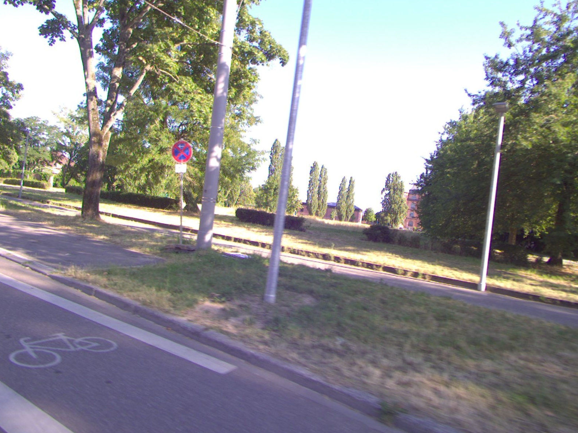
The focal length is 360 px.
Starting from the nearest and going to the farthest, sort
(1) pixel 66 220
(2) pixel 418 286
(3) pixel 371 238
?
(2) pixel 418 286
(1) pixel 66 220
(3) pixel 371 238

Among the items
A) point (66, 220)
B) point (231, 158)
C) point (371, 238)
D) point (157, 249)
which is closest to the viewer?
point (157, 249)

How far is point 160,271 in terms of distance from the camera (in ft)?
24.3

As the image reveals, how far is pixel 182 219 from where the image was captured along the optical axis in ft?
66.3

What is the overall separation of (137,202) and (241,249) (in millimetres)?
21082

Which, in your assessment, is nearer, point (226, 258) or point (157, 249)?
point (226, 258)

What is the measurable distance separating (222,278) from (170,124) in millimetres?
20294

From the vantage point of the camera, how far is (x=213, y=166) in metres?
10.4

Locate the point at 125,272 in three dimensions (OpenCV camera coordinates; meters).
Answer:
(-3.20, 1.06, 7.23)

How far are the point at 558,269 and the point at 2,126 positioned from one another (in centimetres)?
3335

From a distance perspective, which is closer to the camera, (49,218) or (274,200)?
(49,218)

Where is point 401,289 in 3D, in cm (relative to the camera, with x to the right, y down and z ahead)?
(249, 155, 785)

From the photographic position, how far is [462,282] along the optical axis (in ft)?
31.0

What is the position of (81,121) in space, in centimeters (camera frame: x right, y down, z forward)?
(-1190, -522, 2157)

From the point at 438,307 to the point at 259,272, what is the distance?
3.63 m

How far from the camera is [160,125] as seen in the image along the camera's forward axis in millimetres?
23328

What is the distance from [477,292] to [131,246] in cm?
958

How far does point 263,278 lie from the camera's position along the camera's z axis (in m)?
7.39

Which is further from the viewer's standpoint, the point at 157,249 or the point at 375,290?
the point at 157,249

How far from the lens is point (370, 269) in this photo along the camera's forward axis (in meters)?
11.0

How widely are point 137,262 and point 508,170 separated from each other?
14.0 meters

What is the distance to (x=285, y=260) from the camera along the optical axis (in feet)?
36.4

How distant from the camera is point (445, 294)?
8.25 m
